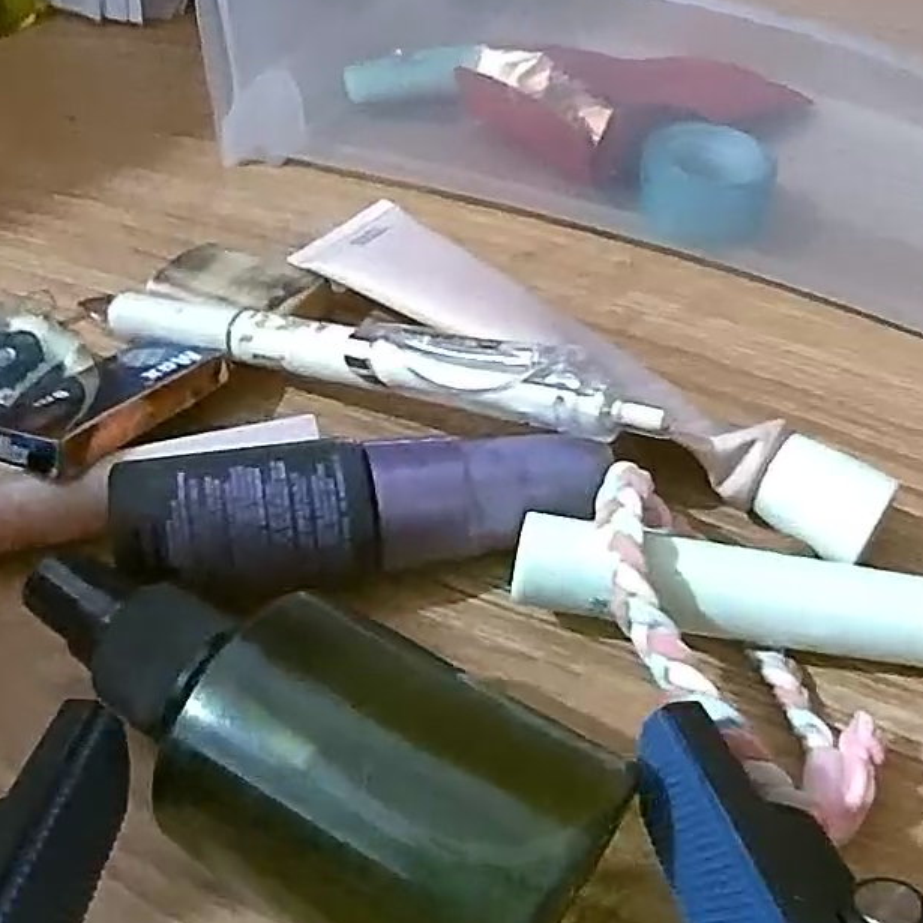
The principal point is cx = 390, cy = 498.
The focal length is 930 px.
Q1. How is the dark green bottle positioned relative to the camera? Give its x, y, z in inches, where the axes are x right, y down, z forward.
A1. 0.2, 1.4, 3.8

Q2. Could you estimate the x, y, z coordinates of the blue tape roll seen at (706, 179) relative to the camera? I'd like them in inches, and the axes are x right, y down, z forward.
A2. 3.3, -3.0, 8.4

